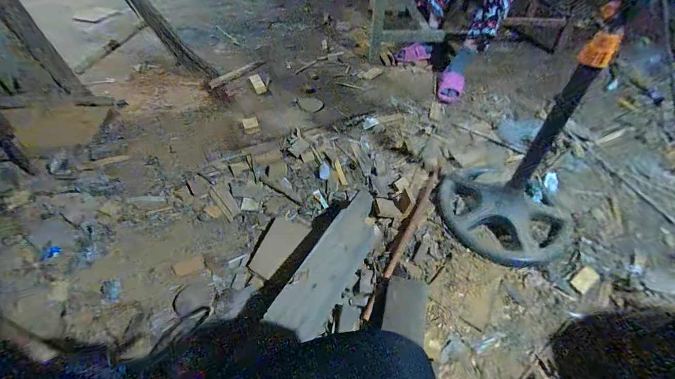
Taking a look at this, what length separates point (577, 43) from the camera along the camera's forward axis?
59.45 inches

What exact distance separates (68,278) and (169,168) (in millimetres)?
425

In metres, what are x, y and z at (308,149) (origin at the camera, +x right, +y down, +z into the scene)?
(-0.112, -0.156, 1.159)

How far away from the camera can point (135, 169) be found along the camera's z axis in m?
1.02

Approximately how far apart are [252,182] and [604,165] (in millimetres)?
1313

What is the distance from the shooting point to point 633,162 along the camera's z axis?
115.8cm

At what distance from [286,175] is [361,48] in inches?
36.24

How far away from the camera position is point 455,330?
0.72 metres

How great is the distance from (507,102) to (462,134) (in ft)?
1.10

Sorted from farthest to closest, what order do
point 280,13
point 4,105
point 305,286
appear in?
point 280,13, point 4,105, point 305,286

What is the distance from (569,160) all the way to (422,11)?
95.8cm

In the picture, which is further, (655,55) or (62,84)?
(655,55)

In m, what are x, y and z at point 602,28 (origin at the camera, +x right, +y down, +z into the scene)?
(1.327, -0.806, 1.508)

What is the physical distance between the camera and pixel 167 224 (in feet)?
2.96

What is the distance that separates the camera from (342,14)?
66.08 inches

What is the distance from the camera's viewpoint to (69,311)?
2.385 feet

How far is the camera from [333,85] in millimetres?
1421

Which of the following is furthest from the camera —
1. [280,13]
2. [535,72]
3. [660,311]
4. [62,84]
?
[280,13]

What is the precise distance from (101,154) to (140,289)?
53.6 cm

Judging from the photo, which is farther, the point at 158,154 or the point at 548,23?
the point at 548,23

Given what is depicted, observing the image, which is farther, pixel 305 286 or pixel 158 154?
pixel 158 154

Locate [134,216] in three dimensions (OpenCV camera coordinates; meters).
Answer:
(-0.608, 0.079, 0.902)

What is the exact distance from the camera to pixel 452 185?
1.05 m
